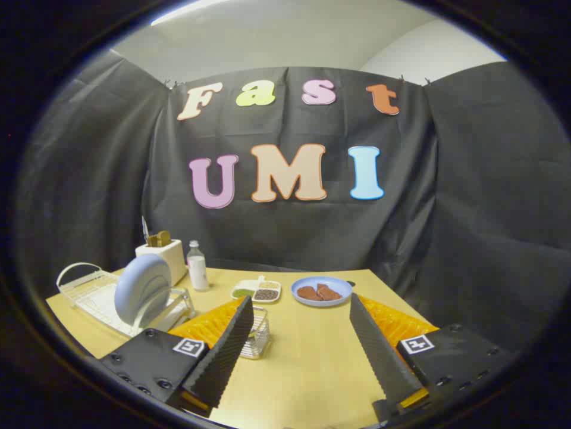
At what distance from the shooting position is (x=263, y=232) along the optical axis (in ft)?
3.128

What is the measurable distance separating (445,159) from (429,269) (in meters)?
0.653

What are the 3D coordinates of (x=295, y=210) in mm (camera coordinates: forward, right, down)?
(921, 49, -21)

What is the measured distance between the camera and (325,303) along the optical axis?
479 millimetres

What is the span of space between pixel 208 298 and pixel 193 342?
576 mm

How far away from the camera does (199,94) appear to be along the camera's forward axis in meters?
0.943

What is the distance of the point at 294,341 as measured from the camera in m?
0.340

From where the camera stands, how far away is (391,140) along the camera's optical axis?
2.688ft

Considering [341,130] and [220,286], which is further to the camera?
[341,130]

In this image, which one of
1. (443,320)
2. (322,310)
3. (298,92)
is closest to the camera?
(322,310)

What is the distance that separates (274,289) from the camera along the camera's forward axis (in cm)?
59.6

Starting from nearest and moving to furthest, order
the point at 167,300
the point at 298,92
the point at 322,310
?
the point at 167,300, the point at 322,310, the point at 298,92

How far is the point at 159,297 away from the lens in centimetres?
30.5

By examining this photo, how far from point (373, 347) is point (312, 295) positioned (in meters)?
0.504

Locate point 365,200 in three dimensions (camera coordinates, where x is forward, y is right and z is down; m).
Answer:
(0.857, 0.372, -0.078)

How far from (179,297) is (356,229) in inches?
30.43

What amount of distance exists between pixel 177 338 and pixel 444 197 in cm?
105.4

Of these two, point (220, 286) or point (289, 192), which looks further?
point (289, 192)

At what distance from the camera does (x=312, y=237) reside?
0.915 m

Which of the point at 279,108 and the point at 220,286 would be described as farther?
the point at 279,108

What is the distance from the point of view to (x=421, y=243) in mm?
793

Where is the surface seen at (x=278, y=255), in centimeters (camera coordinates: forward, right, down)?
(95.3, -3.7, 23.5)

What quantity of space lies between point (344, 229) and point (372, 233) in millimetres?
134
